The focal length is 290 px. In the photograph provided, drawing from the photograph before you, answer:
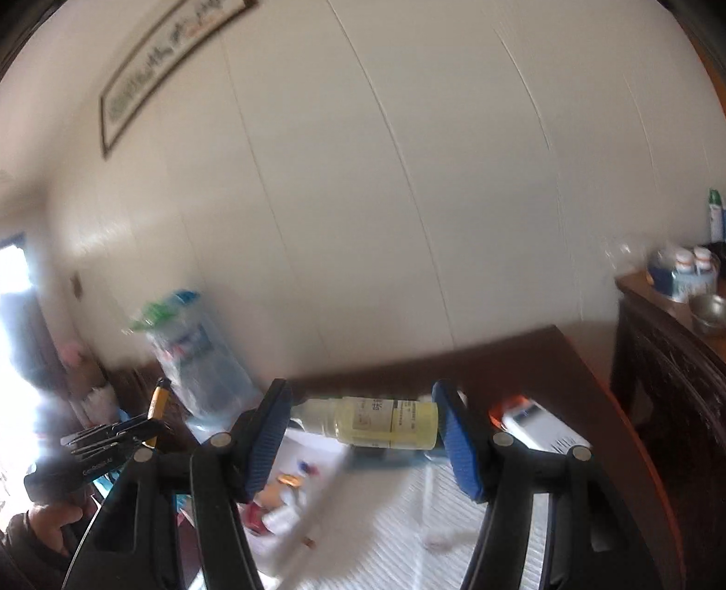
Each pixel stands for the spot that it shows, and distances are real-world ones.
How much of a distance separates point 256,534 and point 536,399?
0.506 metres

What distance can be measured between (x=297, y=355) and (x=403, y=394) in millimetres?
383

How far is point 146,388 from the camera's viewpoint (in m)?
1.115

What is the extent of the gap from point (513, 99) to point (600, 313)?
22.91 inches

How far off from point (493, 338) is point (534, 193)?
0.373 meters

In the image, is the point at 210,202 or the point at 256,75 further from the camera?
the point at 210,202

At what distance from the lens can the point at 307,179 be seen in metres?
0.660

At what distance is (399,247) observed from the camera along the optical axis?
661 mm

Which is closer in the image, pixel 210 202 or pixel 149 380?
pixel 210 202

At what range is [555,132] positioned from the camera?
0.470m

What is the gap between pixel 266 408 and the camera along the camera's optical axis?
91 millimetres

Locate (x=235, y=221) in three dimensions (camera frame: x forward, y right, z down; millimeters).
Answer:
(746, -367, -214)

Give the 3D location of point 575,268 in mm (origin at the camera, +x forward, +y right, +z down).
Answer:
(558, 522, -71)

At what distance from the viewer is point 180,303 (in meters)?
0.737

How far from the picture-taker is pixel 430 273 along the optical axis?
2.173ft

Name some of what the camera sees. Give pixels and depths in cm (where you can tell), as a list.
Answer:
- lighter [159,402]
- small yellow bottle [378,421]: 10.5 cm
- white quilted mat [410,532]: 26.4 cm

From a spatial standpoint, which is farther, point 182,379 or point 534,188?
point 182,379

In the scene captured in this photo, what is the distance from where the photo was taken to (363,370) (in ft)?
2.416
